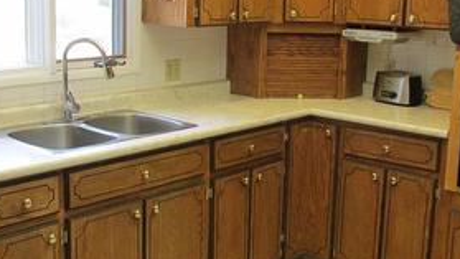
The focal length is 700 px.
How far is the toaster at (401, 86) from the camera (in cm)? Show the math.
Edge pixels: (373, 88), (423, 88)
True span ~ 28.8 cm
Span in pixels = 423 - 373 = 50 px
Distance = focal length * true span / span in pixels = 700 * 28.8 / 50 = 403.2 cm
